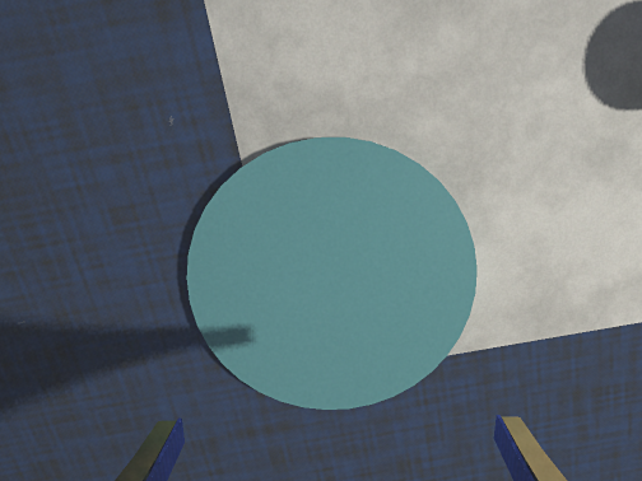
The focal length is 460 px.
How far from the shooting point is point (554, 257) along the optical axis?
0.527 feet

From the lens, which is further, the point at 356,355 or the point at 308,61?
the point at 356,355

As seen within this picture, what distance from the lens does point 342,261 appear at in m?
0.158

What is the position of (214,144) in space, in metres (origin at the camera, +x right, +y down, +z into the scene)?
(-0.034, -0.031, 0.152)

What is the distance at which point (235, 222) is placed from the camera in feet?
0.506

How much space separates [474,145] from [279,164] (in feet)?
0.210

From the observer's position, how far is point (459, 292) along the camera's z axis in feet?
0.525

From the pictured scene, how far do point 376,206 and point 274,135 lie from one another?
4.0cm

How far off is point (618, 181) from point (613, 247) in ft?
0.078

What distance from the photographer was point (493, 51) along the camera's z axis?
5.64 inches

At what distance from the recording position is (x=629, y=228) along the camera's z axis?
15.8cm

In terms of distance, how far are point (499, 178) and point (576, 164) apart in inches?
1.03

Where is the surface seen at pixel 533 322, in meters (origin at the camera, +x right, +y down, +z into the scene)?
(0.079, 0.031, 0.167)

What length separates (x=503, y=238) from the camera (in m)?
0.159

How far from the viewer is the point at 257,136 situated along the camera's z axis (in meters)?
0.151

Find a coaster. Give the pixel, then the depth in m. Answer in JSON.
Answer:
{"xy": [331, 272], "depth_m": 0.159}
